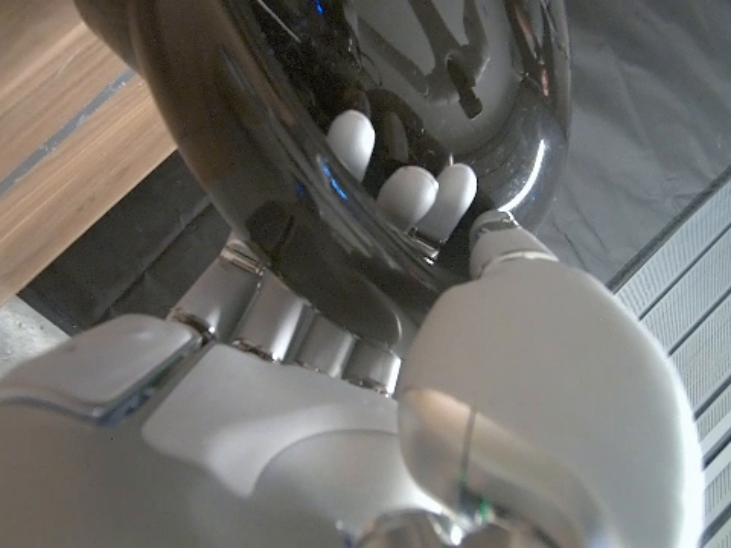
> Not the pixel distance, the real one: how far is the spot at (611, 76) from the spot at (55, 299)?
roughly 1.222 m
> I'd like the distance from the camera to the spot at (580, 119).
Roughly 0.795 m from the viewpoint.
> The spot at (711, 411) and the spot at (55, 299): which one is nearer to the camera?
The spot at (55, 299) is closer.
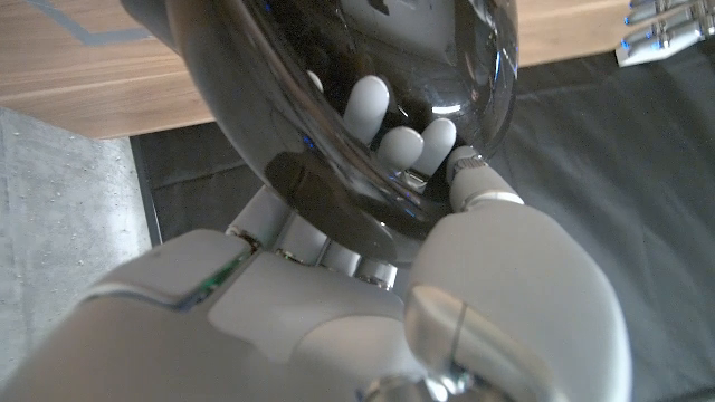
> Not the pixel distance, the real one: how far is the spot at (570, 80) from the spot at (150, 96)?
roughly 0.973 m
> I'd like the distance from the camera to the spot at (570, 80).
Roughly 0.659 m from the viewpoint.
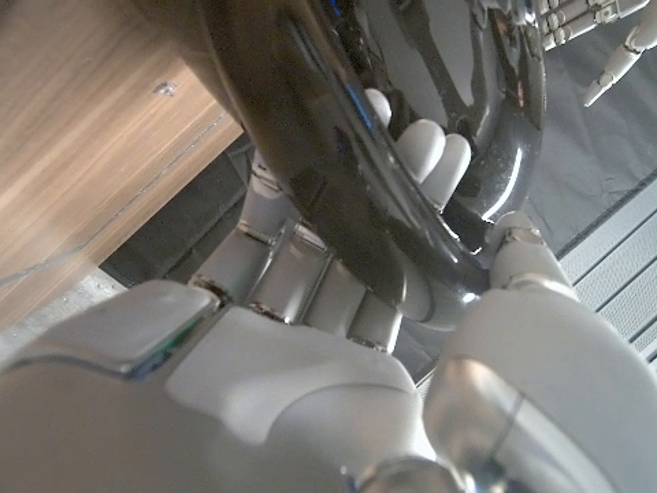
> Not the pixel distance, the real one: how far is the spot at (32, 208) from the spot at (550, 86)?
roughly 1.053 m
> I'd like the distance from the camera to the spot at (134, 104).
Roughly 0.249 m from the viewpoint.
